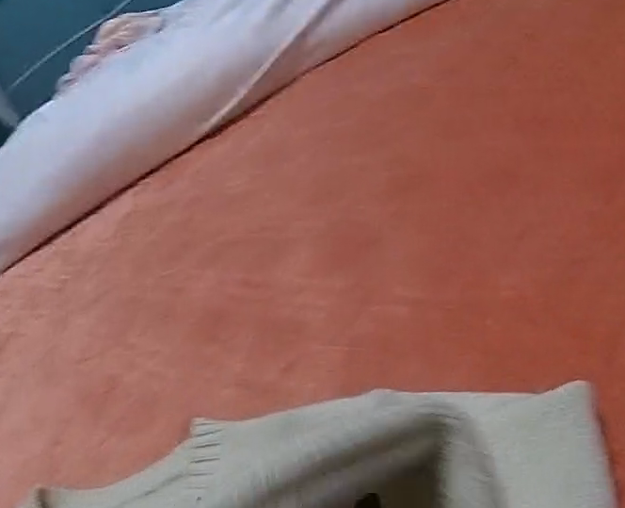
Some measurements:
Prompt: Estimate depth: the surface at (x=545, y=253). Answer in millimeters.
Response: Around 325mm

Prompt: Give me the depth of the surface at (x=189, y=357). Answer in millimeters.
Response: Around 430mm

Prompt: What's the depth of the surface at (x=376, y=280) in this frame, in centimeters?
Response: Around 38.7cm

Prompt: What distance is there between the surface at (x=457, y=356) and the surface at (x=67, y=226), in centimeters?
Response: Around 88.3cm

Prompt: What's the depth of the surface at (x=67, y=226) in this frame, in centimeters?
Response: Around 99.9cm

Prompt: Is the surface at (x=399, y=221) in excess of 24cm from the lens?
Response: Yes

